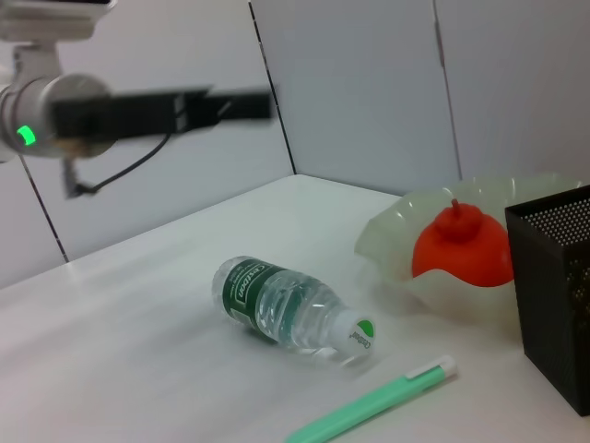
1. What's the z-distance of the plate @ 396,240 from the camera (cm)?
53.5 centimeters.
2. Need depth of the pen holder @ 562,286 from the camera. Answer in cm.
Depth: 30.3 centimeters.
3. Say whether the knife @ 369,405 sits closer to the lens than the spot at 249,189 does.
yep
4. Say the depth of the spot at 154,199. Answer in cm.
Maybe 90.1 centimeters.
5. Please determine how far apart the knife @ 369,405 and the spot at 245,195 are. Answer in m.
Roughly 0.625 meters.
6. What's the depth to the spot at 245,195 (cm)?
The spot at 245,195 sits about 95.5 centimeters away.
